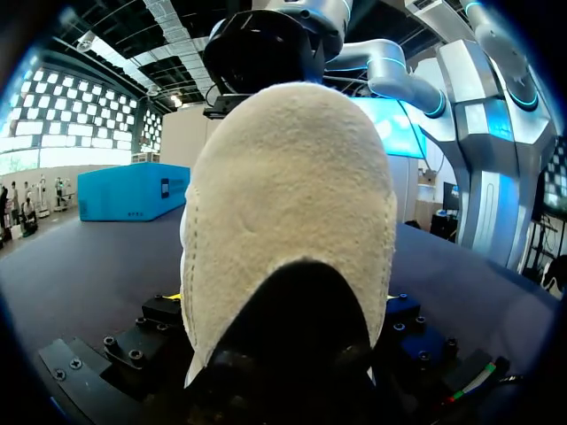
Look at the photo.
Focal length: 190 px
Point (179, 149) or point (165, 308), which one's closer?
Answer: Closer: point (165, 308)
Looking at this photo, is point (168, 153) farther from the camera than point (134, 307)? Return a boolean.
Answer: True
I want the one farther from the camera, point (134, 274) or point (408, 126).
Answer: Farther: point (408, 126)
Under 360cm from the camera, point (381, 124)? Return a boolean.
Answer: True
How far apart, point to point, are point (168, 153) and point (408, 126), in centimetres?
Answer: Close to 297cm.
